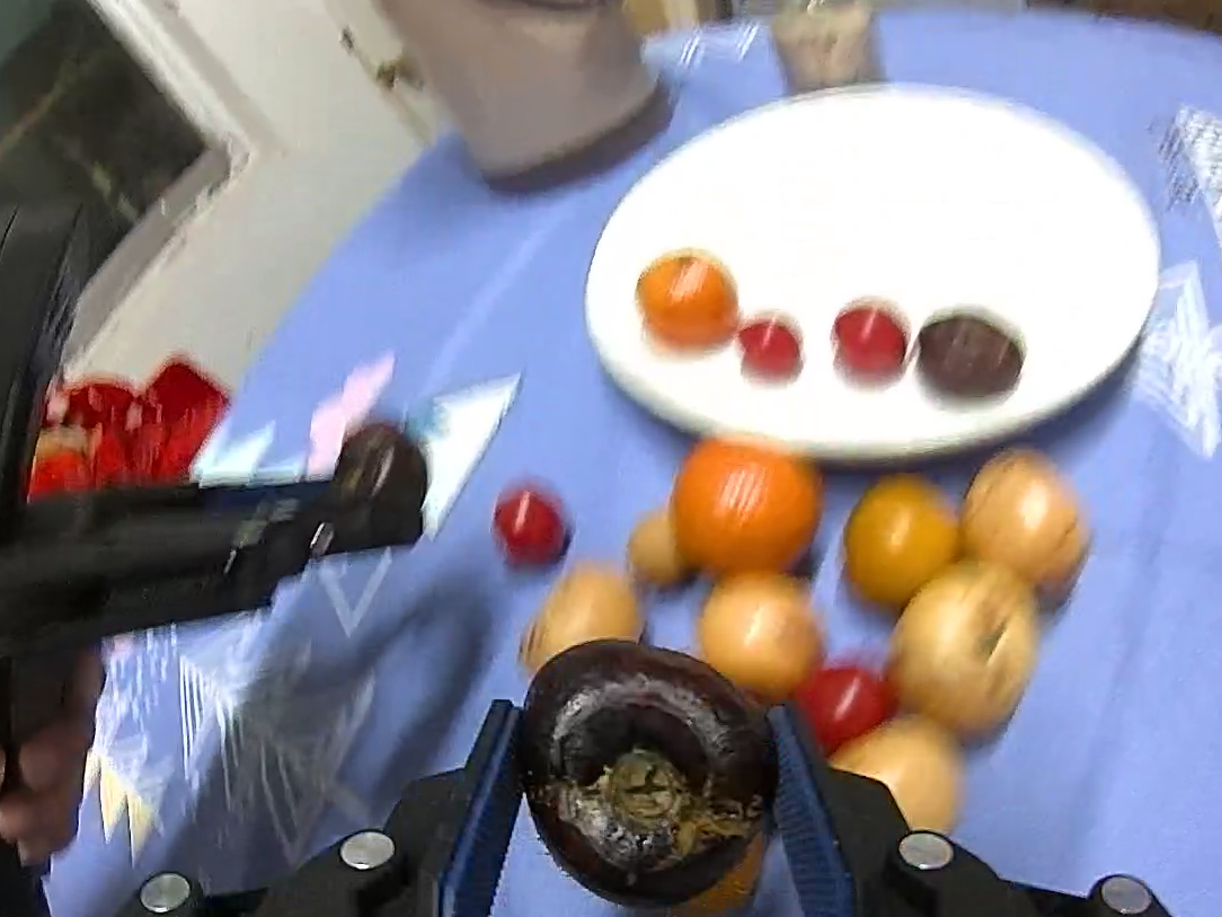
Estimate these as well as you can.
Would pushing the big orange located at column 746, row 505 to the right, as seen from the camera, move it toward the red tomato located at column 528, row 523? no
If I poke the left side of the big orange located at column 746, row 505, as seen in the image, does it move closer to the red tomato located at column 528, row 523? no
